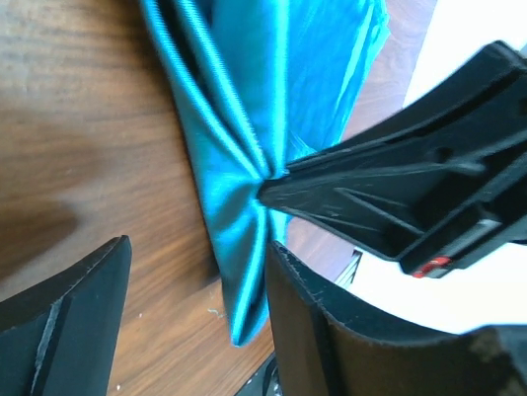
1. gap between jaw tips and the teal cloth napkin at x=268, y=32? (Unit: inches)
about 3.3 inches
